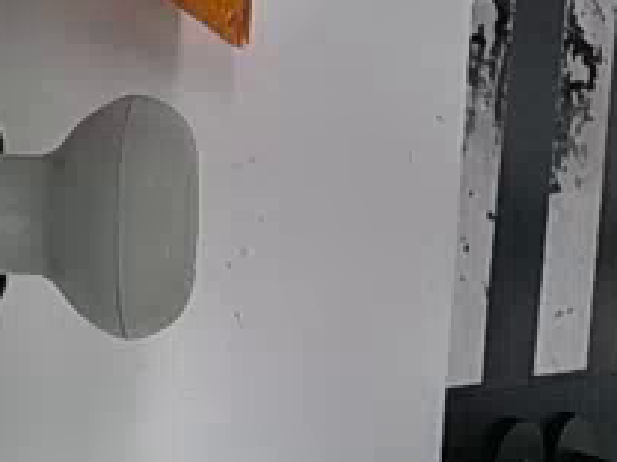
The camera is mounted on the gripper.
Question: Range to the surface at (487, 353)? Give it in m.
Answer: Roughly 2.08 metres.

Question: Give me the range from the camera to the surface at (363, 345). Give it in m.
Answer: 0.45 metres, roughly.

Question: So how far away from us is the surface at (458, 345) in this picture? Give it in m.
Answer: The camera is 1.96 metres from the surface at (458, 345).

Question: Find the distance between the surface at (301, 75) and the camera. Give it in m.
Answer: It's 0.39 metres away.

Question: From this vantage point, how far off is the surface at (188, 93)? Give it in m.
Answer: 0.34 metres from the camera.

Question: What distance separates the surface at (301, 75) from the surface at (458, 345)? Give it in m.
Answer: Estimated: 1.68 metres.

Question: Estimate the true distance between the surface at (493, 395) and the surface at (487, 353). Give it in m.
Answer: roughly 0.15 metres

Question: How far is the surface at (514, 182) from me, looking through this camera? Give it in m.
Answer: 2.13 metres.

